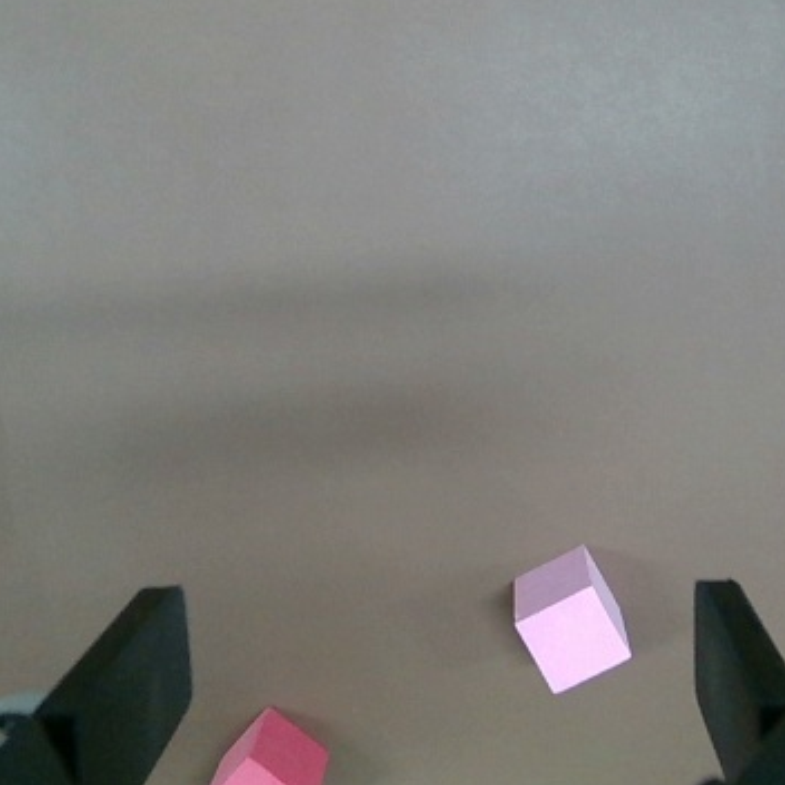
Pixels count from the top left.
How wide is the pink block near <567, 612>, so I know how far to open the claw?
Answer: ~6.9 centimetres
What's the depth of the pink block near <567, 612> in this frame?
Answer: ~57.9 centimetres
